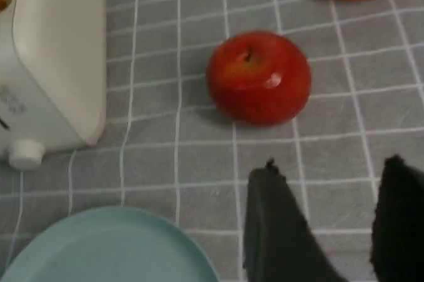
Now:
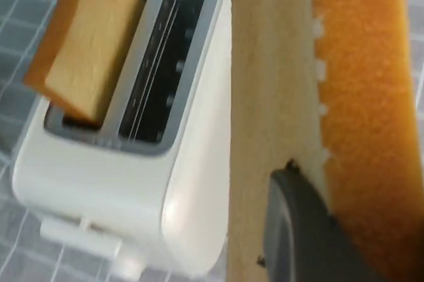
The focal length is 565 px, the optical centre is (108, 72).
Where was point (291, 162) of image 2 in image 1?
on the gripper
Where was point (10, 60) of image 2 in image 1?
out of view
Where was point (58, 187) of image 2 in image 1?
out of view
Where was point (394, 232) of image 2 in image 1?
on the gripper
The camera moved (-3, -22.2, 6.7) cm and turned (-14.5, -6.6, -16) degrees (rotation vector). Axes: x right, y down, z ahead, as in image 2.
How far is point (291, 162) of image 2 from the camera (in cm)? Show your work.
Match in image 1: it moves with the camera, so can't triangulate
Estimated depth: about 11.2 cm
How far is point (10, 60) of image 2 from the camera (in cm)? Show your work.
Match in image 1: out of view, so can't triangulate
Estimated depth: about 62.9 cm
